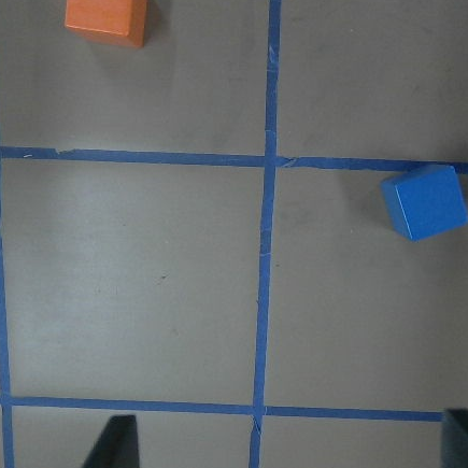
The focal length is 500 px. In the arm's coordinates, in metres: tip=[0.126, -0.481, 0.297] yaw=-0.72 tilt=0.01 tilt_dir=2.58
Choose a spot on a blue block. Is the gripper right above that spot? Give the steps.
Blue block: at (425, 204)
Spot straight below the gripper: (266, 269)
Gap right in the image ≈ 0.126 m
Gap up in the image ≈ 0.058 m
Image right, in the arm's axes = (cos(yaw), sin(yaw)) = (cos(-0.72), sin(-0.72)) = (0.752, -0.659)
Image up, in the arm's axes = (-sin(yaw), cos(yaw)) = (0.659, 0.752)
Move = gap right × image right + gap up × image up = 0.126 × (0.752, -0.659) + 0.058 × (0.659, 0.752) = (0.133, -0.039) m
Goal = tip + move = (0.126, -0.481) + (0.133, -0.039) = (0.259, -0.520) m
Length of the move = √(0.133² + (-0.039)²) = 0.139 m
Lined up (within 0.02 m)? 0.139 ≥ 0.02, so no
